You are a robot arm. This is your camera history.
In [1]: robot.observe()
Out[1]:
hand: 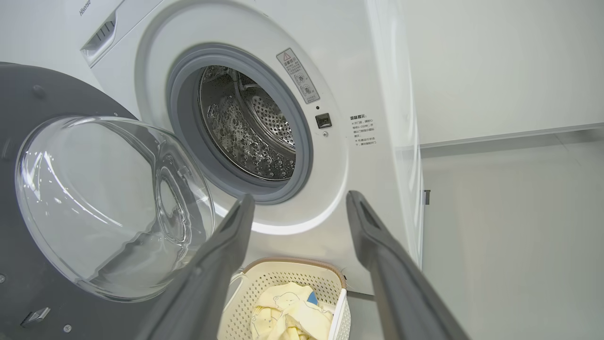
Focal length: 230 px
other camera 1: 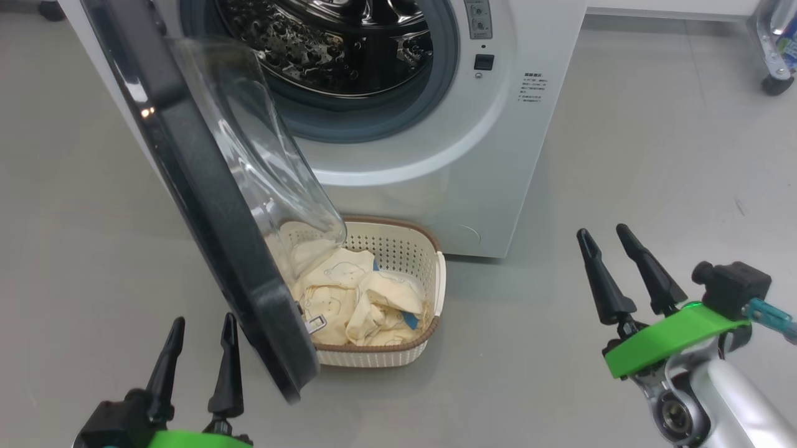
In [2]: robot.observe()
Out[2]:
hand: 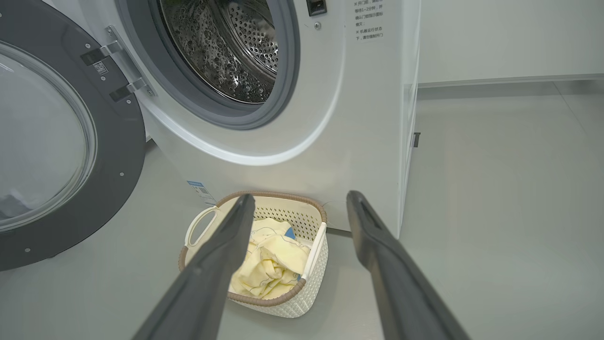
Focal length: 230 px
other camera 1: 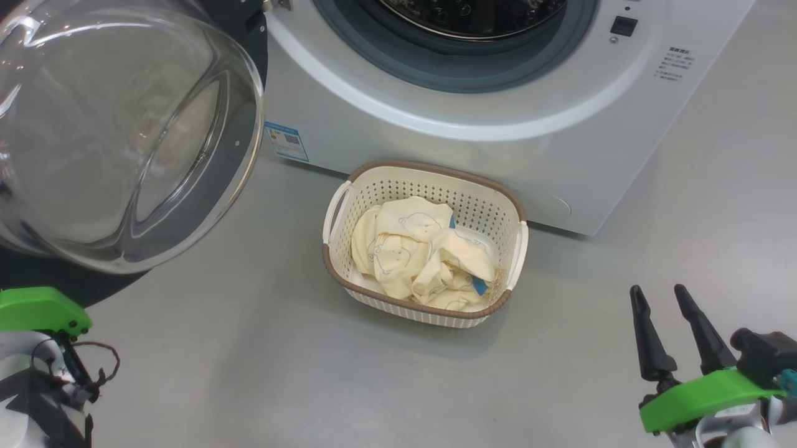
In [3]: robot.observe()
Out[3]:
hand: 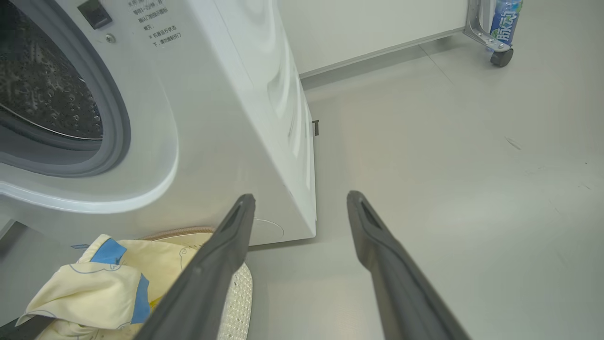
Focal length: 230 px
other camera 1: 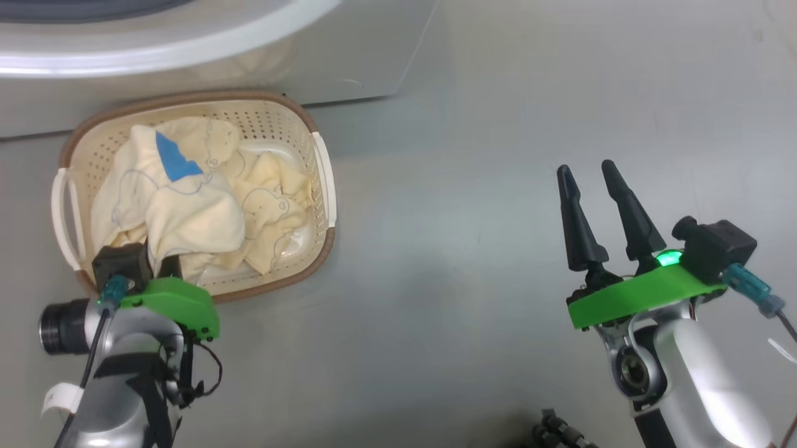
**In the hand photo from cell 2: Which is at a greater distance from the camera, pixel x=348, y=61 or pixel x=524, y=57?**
pixel x=524, y=57

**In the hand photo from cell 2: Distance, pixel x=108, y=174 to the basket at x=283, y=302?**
around 40.4 centimetres

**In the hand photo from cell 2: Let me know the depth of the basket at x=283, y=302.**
around 33.4 centimetres

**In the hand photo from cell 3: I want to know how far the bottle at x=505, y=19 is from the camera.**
around 66.1 centimetres

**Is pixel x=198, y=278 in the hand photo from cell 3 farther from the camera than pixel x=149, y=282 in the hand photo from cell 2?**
no

